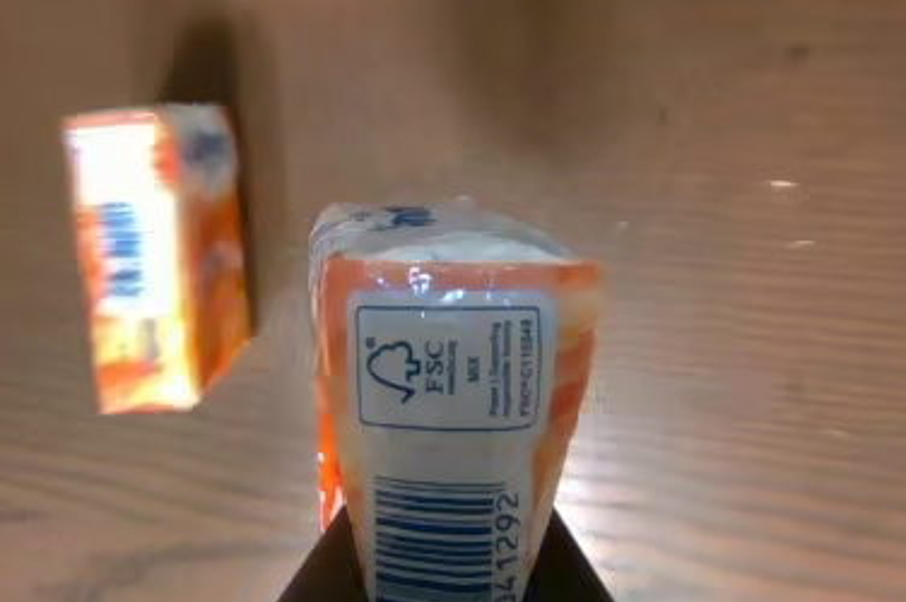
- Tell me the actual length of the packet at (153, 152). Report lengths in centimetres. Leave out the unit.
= 7.4
